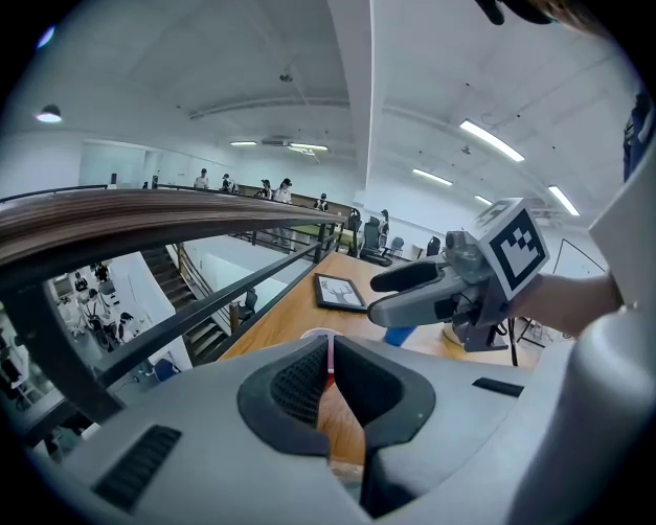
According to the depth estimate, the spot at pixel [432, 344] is 364 millimetres from the camera.
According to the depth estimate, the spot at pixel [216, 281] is 3259 millimetres from the camera.
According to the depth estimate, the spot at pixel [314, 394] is 85 millimetres from the camera.
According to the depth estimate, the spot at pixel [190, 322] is 252 millimetres from the camera.
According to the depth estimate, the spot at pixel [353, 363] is 83 millimetres from the camera.
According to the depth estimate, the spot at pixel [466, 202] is 4513 millimetres from the camera.
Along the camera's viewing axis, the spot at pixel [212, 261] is 3115 millimetres out.
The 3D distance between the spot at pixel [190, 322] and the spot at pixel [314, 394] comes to 320 millimetres.
